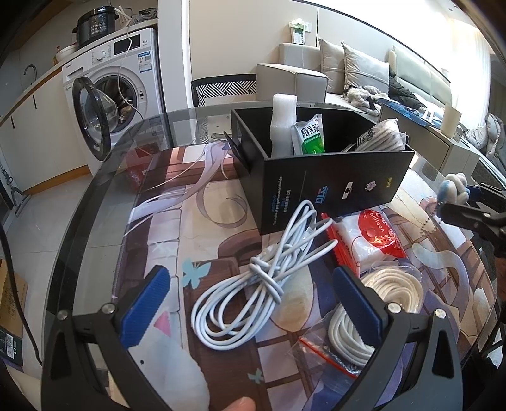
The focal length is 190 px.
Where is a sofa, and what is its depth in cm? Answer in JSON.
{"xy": [300, 83], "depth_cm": 74.2}
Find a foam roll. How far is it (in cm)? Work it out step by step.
Location: (283, 123)
Endpoints: (270, 125), (291, 127)
Size in the image = sqrt((291 - 270)^2 + (127 - 125)^2) = 21 px
Real size: about 2.1 cm
Distance from the camera = focal length * real size / size in the image = 190 * 2.1 / 21 = 19.0 cm
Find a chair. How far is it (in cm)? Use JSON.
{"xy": [228, 88], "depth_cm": 132.1}
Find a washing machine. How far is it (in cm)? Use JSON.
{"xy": [120, 85], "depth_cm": 69.2}
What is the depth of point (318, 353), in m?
0.095
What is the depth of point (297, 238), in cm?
12.4
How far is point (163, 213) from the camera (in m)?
0.183
